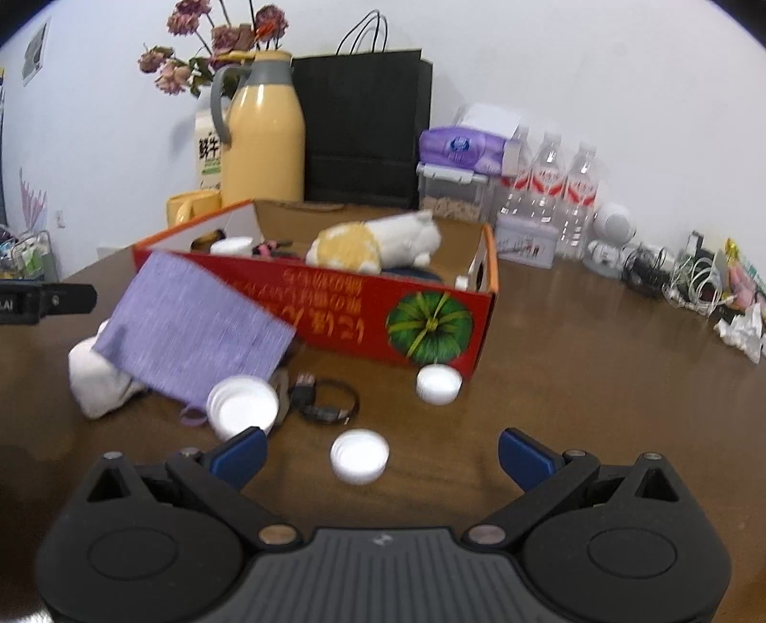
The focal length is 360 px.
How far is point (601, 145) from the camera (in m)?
0.483
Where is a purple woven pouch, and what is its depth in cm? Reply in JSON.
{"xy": [179, 331], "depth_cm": 21.9}
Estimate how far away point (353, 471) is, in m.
0.173
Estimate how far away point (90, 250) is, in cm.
104.5
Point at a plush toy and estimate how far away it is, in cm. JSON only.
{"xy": [368, 247], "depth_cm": 27.8}
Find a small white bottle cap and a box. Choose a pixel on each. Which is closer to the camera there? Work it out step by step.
Small white bottle cap: pixel (357, 453), depth ≈ 18.3 cm
Box: pixel (347, 312), depth ≈ 24.9 cm
Depths: 18.3 < 24.9
Answer: small white bottle cap
